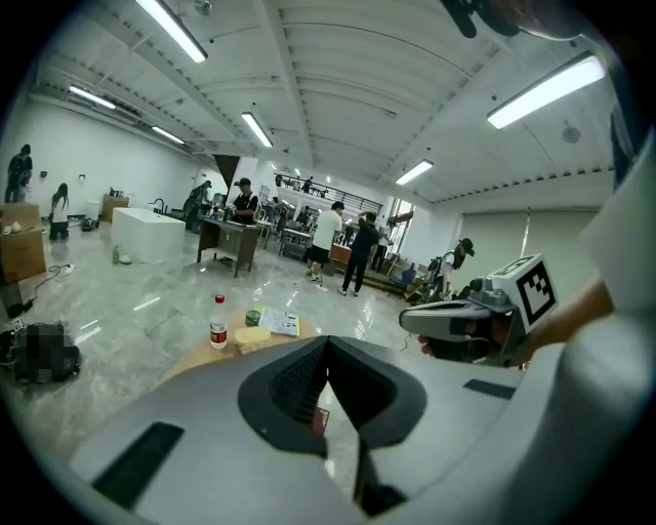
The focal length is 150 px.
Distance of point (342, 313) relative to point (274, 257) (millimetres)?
2389
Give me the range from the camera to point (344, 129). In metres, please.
2.224
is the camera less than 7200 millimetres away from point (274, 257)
yes
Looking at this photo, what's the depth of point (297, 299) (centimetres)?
204.7
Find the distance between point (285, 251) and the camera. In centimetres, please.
430.9
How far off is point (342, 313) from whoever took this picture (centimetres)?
207.3
